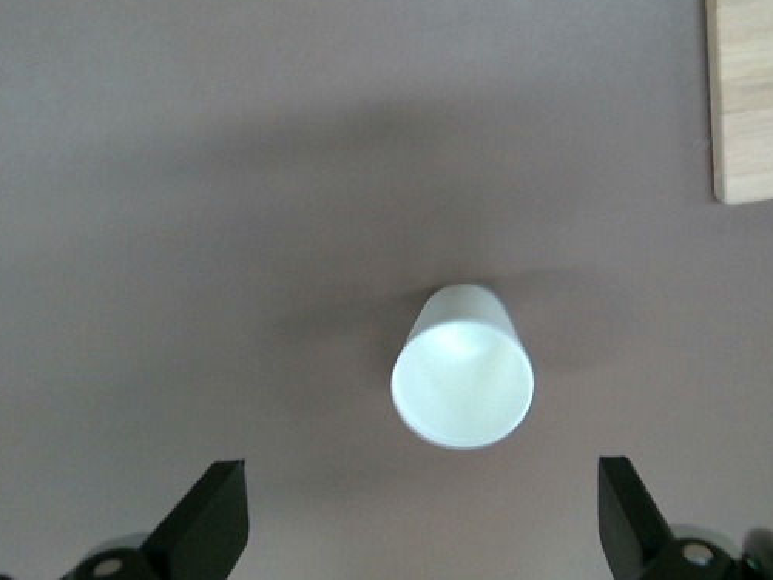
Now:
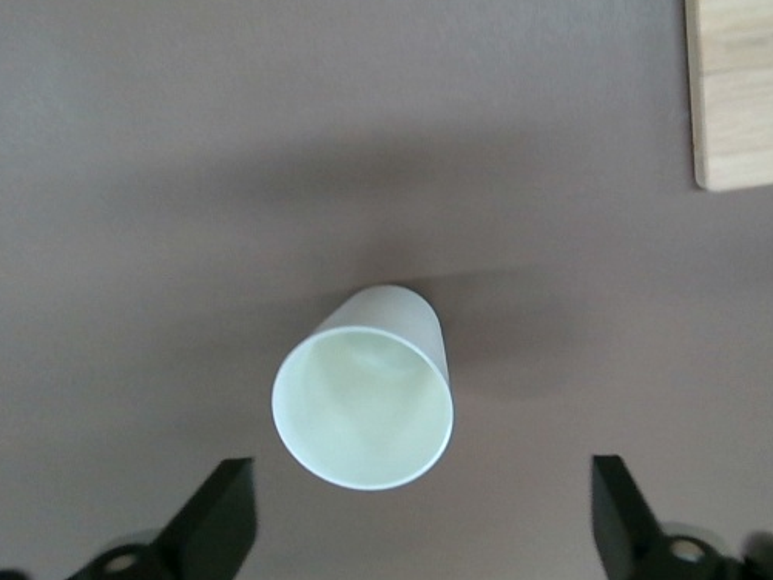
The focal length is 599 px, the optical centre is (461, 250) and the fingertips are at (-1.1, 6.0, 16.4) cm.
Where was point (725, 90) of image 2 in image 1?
[740, 125]
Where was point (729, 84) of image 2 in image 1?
[743, 120]
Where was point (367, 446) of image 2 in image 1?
[464, 415]
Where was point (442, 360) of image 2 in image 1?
[522, 346]
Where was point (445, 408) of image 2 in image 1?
[528, 384]
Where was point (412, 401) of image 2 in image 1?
[501, 379]
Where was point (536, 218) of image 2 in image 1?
[584, 226]
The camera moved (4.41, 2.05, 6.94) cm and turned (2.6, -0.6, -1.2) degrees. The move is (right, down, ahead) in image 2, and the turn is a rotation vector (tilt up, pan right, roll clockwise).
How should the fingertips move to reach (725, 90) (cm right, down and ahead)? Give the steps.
Same point in image 1: (740, 125)
Lens distortion: small
With the camera's turn undone = (740, 125) rotated by (-2.6, 0.6, 1.2) degrees = (748, 158)
Parallax in y = 158 - 90 = 68 px
Pixels from centre = 158 - 250 = -92 px
Depth = (focal length × move down - pixels from centre × move ahead) / parallax = (599 × 2.05 - (-92) × 6.94) / 68 = (1227.95 - (-638.48)) / 68 = 1866.43 / 68 = 27.4 cm
Right of the camera = (x - centre x) × depth / focal length = (725 - 461) × 27.4 / 599 = 12.1 cm
Down from the camera = (y - centre y) × depth / focal length = (90 - 250) × 27.4 / 599 = -7.3 cm
Offset = (right, down, depth) - fingertips = (12.1, -7.3, 27.4) - (-1.1, 6.0, 16.4) = (13.2, -13.3, 11.0) cm
Is that point where the fingertips would close? no
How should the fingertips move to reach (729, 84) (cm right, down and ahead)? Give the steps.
Same point in image 1: (743, 120)
Lens distortion: small
With the camera's turn undone = (743, 120) rotated by (-2.6, 0.6, 1.2) degrees = (751, 154)
Parallax in y = 154 - 84 = 70 px
Pixels from centre = 154 - 250 = -96 px
Depth = (focal length × move down - pixels from centre × move ahead) / parallax = (599 × 2.05 - (-96) × 6.94) / 70 = (1227.95 - (-666.24)) / 70 = 1894.19 / 70 = 27.1 cm
Right of the camera = (x - centre x) × depth / focal length = (729 - 461) × 27.1 / 599 = 12.1 cm
Down from the camera = (y - centre y) × depth / focal length = (84 - 250) × 27.1 / 599 = -7.5 cm
Offset = (right, down, depth) - fingertips = (12.1, -7.5, 27.1) - (-1.1, 6.0, 16.4) = (13.2, -13.5, 10.7) cm
Is that point where the fingertips would close? no
